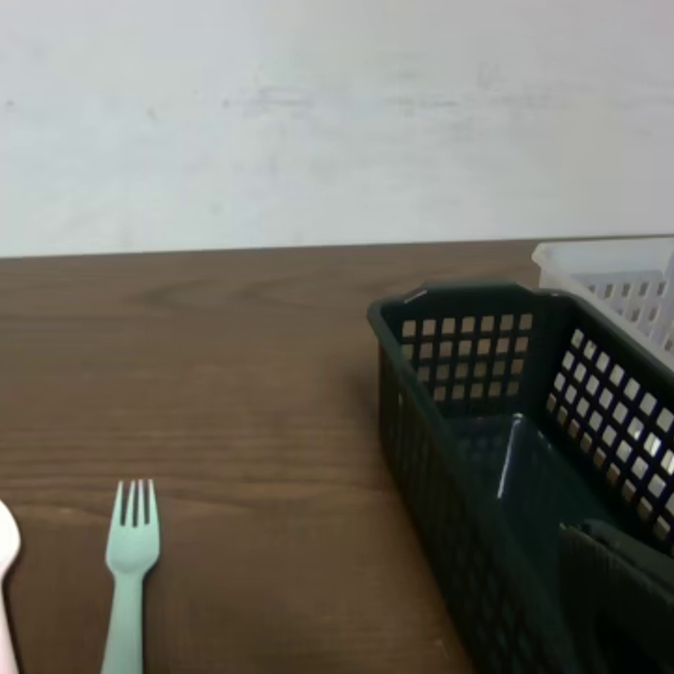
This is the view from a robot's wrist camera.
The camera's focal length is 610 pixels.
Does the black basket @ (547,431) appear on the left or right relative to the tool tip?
right
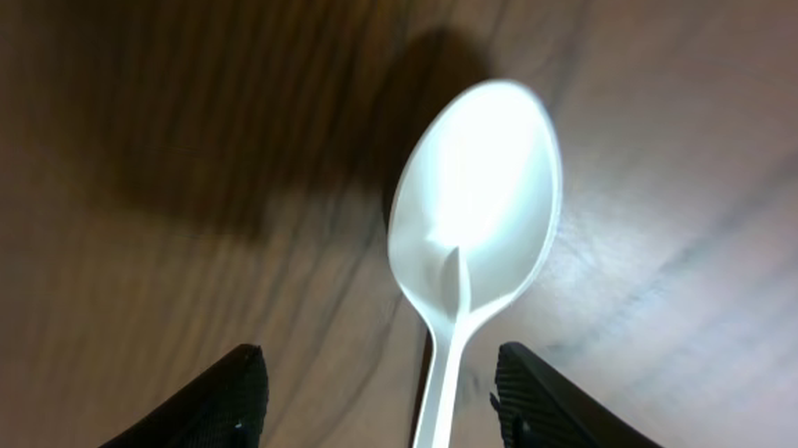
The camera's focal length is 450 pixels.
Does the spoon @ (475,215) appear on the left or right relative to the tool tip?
right
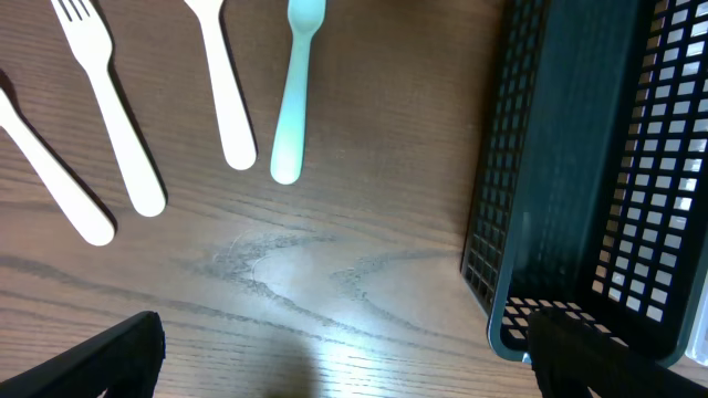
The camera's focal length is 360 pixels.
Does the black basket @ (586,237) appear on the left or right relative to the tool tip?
right
